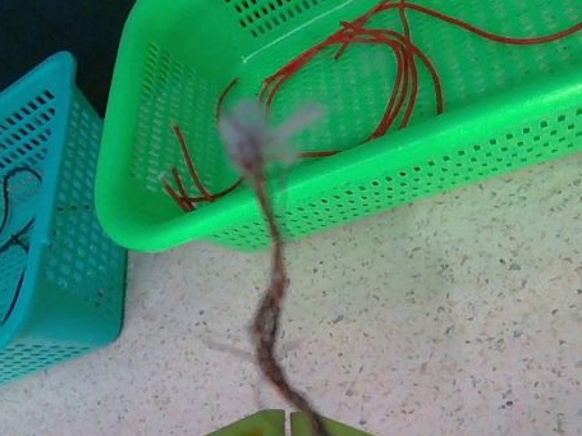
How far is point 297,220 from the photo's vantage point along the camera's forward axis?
0.958 ft

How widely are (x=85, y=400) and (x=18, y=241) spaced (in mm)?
220

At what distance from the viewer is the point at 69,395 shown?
0.386 metres

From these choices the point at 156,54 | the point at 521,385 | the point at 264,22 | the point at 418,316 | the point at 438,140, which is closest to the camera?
the point at 438,140

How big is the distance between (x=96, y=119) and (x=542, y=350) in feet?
1.198

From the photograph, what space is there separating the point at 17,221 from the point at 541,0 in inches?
20.65

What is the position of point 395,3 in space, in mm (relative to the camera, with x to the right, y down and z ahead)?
(76, -156, 375)

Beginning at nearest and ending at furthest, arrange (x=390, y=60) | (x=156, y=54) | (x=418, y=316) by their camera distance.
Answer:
(x=418, y=316) → (x=390, y=60) → (x=156, y=54)

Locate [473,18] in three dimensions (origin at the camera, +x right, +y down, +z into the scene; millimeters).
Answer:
(121, -131, 340)

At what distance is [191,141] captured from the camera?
0.383m

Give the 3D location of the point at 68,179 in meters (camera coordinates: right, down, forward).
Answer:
(-0.156, -0.027, 0.351)

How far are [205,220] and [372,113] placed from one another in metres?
0.157

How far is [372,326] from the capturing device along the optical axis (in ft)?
0.929

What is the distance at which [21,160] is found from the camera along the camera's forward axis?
49.4 centimetres

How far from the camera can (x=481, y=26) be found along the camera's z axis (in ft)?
1.096

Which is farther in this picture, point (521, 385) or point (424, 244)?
point (424, 244)

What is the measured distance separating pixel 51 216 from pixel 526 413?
29.1 cm

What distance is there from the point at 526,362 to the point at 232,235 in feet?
0.568

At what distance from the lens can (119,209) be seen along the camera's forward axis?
0.979 feet

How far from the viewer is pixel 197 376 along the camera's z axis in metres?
0.330

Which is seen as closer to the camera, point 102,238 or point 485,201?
point 485,201

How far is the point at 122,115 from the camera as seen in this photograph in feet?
1.128

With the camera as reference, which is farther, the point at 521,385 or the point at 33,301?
the point at 33,301
